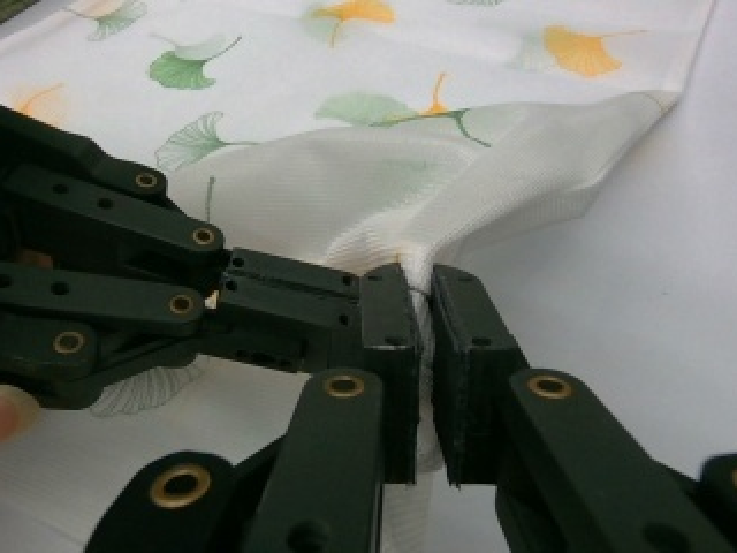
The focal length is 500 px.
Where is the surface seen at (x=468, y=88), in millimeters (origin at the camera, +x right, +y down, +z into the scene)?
(54, -101, 269)

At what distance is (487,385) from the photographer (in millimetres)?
76

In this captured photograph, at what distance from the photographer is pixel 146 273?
0.13m

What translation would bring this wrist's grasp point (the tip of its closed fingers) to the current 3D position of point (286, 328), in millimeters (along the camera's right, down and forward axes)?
(-27, 5, -4)

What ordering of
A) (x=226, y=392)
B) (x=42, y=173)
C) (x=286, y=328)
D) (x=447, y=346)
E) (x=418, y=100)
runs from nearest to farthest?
(x=447, y=346)
(x=286, y=328)
(x=42, y=173)
(x=226, y=392)
(x=418, y=100)

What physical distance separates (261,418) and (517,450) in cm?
11.3

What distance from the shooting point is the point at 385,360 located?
0.08 metres

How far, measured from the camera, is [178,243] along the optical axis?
117mm

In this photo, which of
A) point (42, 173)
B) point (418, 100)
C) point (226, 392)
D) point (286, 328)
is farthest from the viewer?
point (418, 100)

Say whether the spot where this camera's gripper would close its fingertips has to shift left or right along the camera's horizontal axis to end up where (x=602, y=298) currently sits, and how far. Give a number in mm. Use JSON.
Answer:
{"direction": "right", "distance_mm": 77}

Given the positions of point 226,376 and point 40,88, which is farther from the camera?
point 40,88

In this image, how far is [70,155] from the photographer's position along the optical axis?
5.22 inches

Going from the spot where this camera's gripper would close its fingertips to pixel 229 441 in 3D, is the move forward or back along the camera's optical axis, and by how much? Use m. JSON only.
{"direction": "forward", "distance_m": 0.049}

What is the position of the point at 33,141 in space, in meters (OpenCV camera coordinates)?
(-0.087, -0.035, 0.129)

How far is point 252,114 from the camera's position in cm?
27.0

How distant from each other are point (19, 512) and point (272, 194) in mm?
127

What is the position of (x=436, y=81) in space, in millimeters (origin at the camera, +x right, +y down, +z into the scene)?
(37, -107, 275)

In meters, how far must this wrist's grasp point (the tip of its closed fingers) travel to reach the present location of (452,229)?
0.02

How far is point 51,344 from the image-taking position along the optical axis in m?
0.11

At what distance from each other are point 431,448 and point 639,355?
4.51 inches

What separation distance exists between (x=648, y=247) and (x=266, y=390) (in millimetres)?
156

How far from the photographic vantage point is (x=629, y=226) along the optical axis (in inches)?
8.02

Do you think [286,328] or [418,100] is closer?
[286,328]

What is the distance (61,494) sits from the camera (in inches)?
6.15

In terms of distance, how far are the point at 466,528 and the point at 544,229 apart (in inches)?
4.74

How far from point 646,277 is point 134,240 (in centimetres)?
17.6
